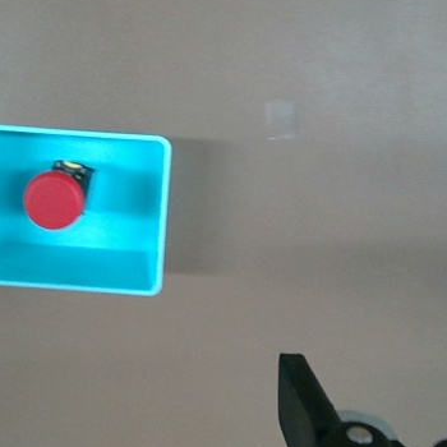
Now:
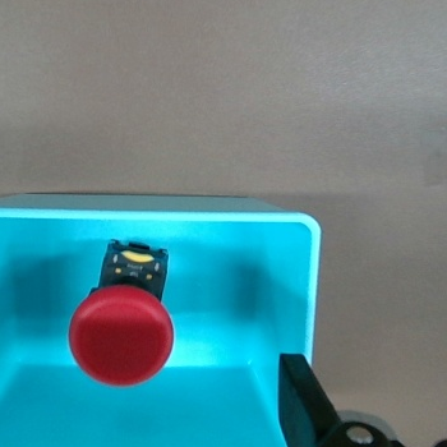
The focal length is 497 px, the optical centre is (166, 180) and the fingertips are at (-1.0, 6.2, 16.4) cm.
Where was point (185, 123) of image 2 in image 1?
[112, 87]
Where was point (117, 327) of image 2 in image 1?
[51, 194]
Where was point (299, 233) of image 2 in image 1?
[159, 149]
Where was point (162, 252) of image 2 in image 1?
[92, 168]
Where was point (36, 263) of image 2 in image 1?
[13, 174]
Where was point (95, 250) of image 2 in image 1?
[48, 164]
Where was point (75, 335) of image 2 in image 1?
[27, 198]
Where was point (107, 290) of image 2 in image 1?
[49, 173]
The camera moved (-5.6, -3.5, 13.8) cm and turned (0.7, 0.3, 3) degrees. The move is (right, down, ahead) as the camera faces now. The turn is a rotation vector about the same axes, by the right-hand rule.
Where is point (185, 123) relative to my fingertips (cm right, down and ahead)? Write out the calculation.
Match in image 1: (112, 87)
Lens distortion: small
Without the rotation = (112, 87) rotated by (-0.7, -0.3, -3) degrees = (105, 96)
Disparity in x = 105 - 185 = -80 px
Pixels from centre = 105 - 166 = -61 px
Depth = (focal length × move right - pixels from centre × move ahead) / disparity = (497 × (-5.6) - (-61) × 13.8) / (-80) = (-2783.2 - (-841.8)) / (-80) = -1941.4 / (-80) = 24.3 cm
Right of the camera = (x - centre x) × depth / focal length = (185 - 166) × 24.3 / 497 = 0.9 cm
Down from the camera = (y - centre y) × depth / focal length = (123 - 180) × 24.3 / 497 = -2.8 cm
From the fingertips = (right, down, depth) - fingertips = (0.9, -2.8, 24.3) - (-1.0, 6.2, 16.4) = (1.9, -9.0, 7.9) cm
Is that point where the fingertips would close? no
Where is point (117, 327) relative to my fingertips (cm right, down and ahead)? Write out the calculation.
Match in image 1: (51, 194)
Lens distortion: small
Without the rotation = (51, 194) rotated by (-0.7, -0.3, -3) degrees = (49, 206)
Disparity in y = 206 - 327 = -121 px
Pixels from centre = 206 - 180 = 26 px
Depth = (focal length × move down - pixels from centre × move ahead) / disparity = (497 × (-3.5) - 26 × 13.8) / (-121) = (-1739.5 - 358.8) / (-121) = -2098.3 / (-121) = 17.3 cm
Right of the camera = (x - centre x) × depth / focal length = (117 - 166) × 17.3 / 497 = -1.7 cm
Down from the camera = (y - centre y) × depth / focal length = (327 - 180) × 17.3 / 497 = 5.1 cm
From the fingertips = (right, down, depth) - fingertips = (-1.7, 5.1, 17.3) - (-1.0, 6.2, 16.4) = (-0.7, -1.1, 0.9) cm
Is that point where the fingertips would close? maybe
